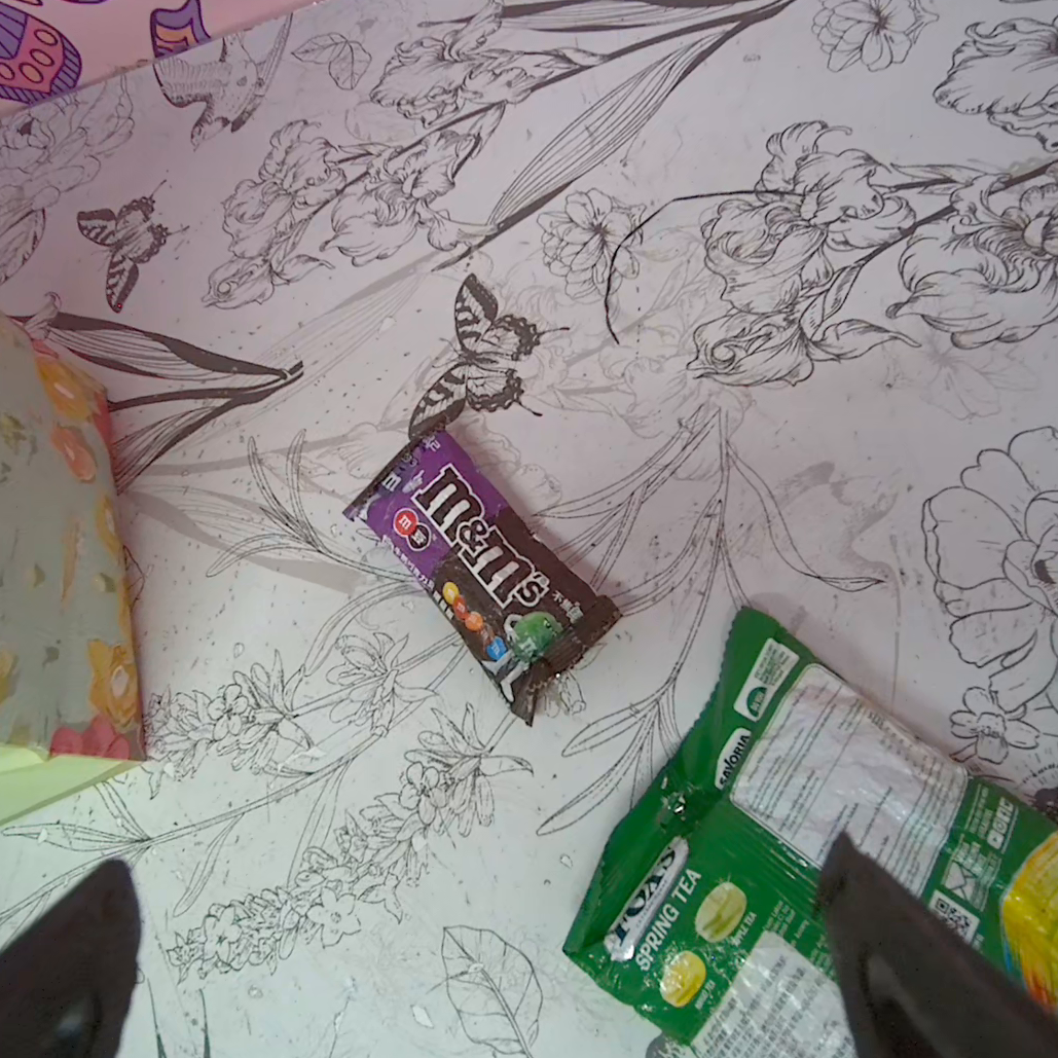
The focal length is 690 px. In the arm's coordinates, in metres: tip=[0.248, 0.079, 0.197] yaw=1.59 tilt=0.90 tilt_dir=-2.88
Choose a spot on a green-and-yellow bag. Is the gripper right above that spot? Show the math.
Green-and-yellow bag: at (717, 898)
Where the gripper would land: (616, 855)
Error right in the image ≈ 0.033 m
Error up in the image ≈ -0.011 m
Image right, in the arm's axes = (cos(yaw), sin(yaw)) = (cos(1.59), sin(1.59)) = (-0.019, 1.000)
Image up, in the arm's axes = (-sin(yaw), cos(yaw)) = (-1.000, -0.019)
Move = error right × image right + error up × image up = 0.033 × (-0.019, 1.000) + (-0.011) × (-1.000, -0.019) = (0.010, 0.033) m
Goal = tip + move = (0.248, 0.079) + (0.010, 0.033) = (0.258, 0.112) m
Distance to move = √(0.010² + 0.033²) = 0.034 m
Lined up (within 0.02 m)? 0.034 ≥ 0.02, so no
